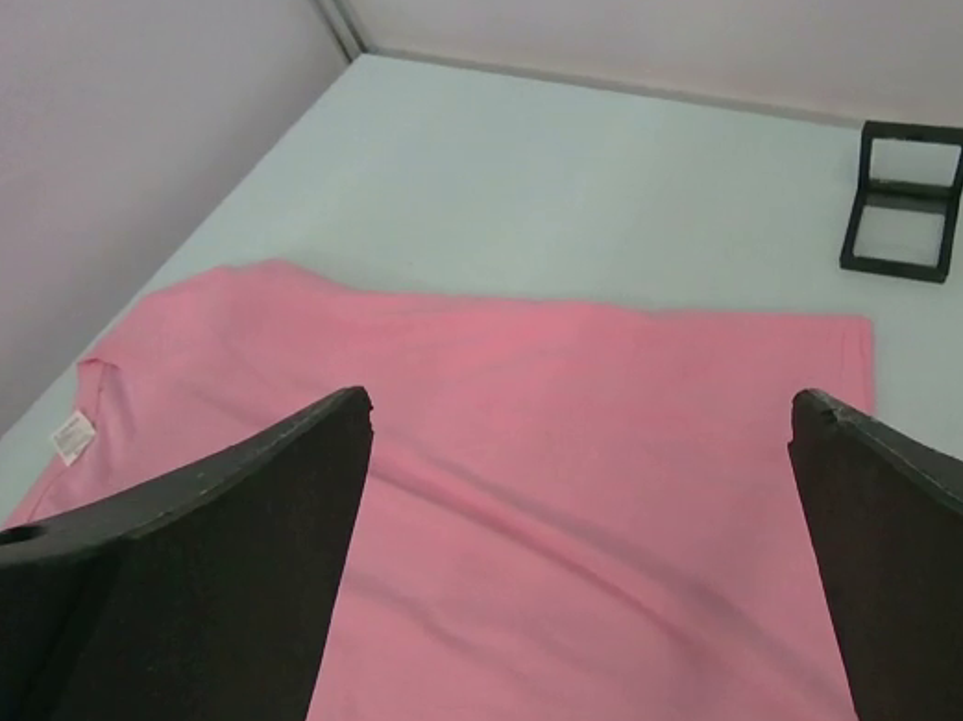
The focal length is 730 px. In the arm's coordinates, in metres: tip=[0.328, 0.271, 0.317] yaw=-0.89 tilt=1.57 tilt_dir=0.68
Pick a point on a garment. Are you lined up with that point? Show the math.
Garment: at (594, 487)
Where the gripper would land if it went straight down: (723, 708)
Offset right in the picture: about -0.064 m
Offset up in the picture: about 0.126 m
Picture right, in the arm's axes = (cos(yaw), sin(yaw)) = (cos(-0.89), sin(-0.89)) = (0.629, -0.777)
Picture up, in the arm's axes = (-sin(yaw), cos(yaw)) = (0.777, 0.629)
Move = offset right * picture right + offset up * picture up = -0.064 * (0.629, -0.777) + 0.126 * (0.777, 0.629) = (0.058, 0.129) m
Target = tip + move = (0.328, 0.271) + (0.058, 0.129) = (0.386, 0.400) m
Length of the move = sqrt(0.058^2 + 0.129^2) = 0.141 m
Lined up (within 0.02 m)? 0.141 >= 0.02, so no
